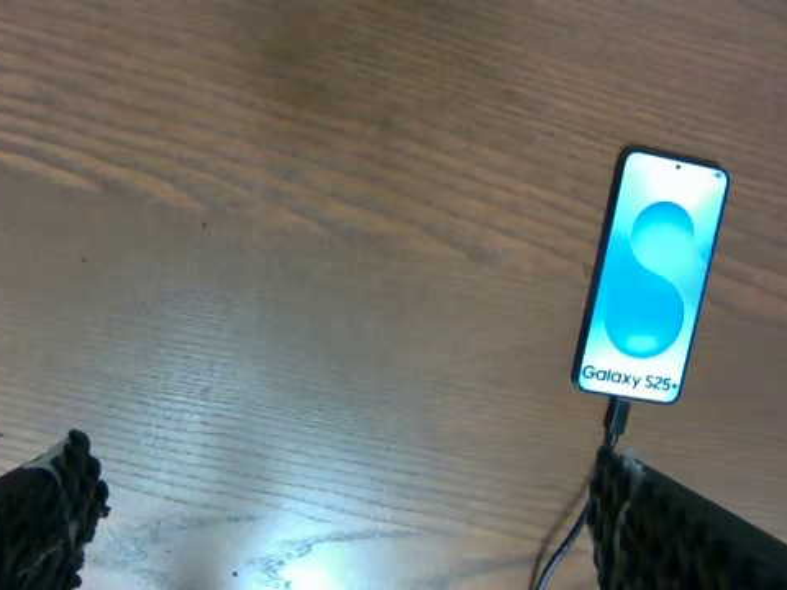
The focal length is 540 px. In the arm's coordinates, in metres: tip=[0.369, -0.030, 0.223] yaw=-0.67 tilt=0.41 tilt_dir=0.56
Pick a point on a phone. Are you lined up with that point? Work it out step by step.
Phone: pixel (663, 220)
Going straight down, the gripper lands at: (291, 325)
Error right in the image ≈ 0.235 m
Error up in the image ≈ 0.067 m
Image right, in the arm's axes = (cos(yaw), sin(yaw)) = (cos(-0.67), sin(-0.67)) = (0.784, -0.621)
Image up, in the arm's axes = (-sin(yaw), cos(yaw)) = (0.621, 0.784)
Move = error right · image right + error up · image up = 0.235 · (0.784, -0.621) + 0.067 · (0.621, 0.784) = (0.226, -0.093) m
Goal = tip + move = (0.369, -0.030) + (0.226, -0.093) = (0.595, -0.123) m
Length of the move = √(0.226² + (-0.093)²) = 0.244 m
Lined up (within 0.02 m)? 0.244 ≥ 0.02, so no
